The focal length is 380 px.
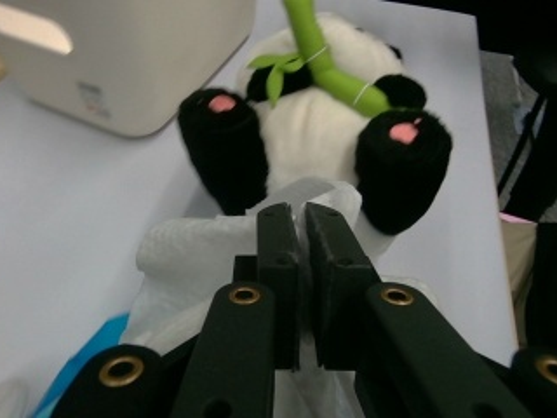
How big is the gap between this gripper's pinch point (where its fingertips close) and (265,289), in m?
0.041

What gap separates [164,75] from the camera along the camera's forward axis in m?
0.320

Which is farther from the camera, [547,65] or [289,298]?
[547,65]

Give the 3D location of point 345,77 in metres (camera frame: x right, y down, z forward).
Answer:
(0.042, -0.082, 0.238)

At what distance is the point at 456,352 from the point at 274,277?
0.036m

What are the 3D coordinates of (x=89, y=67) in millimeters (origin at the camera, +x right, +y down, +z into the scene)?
(-145, -109, 282)

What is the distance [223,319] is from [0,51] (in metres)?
0.374

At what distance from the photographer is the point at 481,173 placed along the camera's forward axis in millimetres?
360

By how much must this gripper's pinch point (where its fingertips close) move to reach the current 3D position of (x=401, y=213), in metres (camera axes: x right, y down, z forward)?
(0.058, -0.005, 0.083)

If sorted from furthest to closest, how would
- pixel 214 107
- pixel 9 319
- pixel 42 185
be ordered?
pixel 42 185, pixel 9 319, pixel 214 107

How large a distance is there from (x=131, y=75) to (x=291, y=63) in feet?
0.435

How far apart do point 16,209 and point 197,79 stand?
7.97 inches

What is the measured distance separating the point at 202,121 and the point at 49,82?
0.674 ft

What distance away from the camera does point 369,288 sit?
0.076 metres

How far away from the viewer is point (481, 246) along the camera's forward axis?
311 millimetres

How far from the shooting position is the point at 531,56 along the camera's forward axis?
1.438 feet

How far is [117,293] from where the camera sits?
0.862 ft

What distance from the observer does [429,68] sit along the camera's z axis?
1.479ft

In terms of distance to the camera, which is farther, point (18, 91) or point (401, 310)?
point (18, 91)

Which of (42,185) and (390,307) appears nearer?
(390,307)

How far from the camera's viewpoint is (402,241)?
30.9 centimetres

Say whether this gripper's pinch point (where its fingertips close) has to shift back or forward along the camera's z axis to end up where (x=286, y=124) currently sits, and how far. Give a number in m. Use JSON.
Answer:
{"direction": "forward", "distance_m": 0.111}

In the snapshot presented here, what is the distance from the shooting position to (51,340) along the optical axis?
0.240 meters

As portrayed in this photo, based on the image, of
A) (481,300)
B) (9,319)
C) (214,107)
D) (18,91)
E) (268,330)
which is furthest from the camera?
(18,91)

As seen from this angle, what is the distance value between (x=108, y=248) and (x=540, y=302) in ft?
1.342

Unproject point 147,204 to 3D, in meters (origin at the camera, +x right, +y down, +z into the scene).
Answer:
(-0.109, -0.004, 0.309)

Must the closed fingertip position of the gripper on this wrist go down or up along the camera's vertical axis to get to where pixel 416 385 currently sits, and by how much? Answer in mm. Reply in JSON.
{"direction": "down", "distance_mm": 17}
